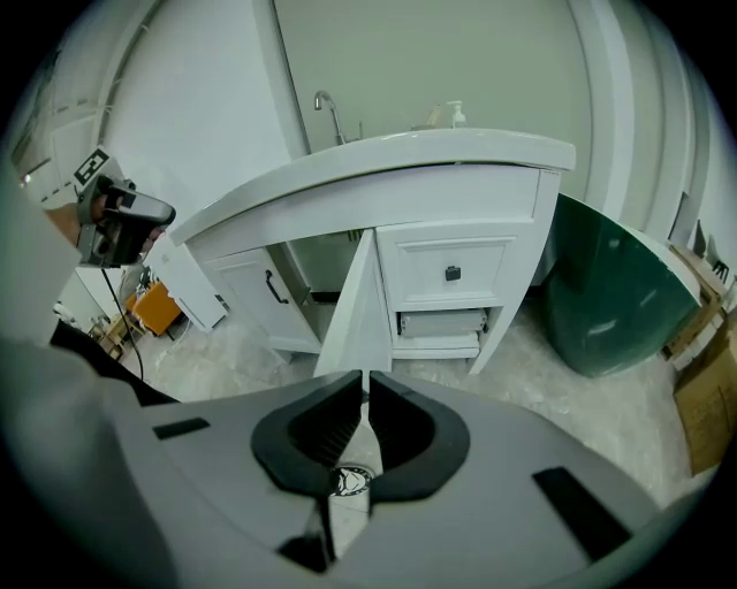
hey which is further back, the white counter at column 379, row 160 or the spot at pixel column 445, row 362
the spot at pixel column 445, row 362

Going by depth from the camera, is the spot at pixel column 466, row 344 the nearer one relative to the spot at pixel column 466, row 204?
no

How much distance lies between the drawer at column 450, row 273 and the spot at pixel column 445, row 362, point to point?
543 millimetres

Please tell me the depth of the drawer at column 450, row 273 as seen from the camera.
317 millimetres

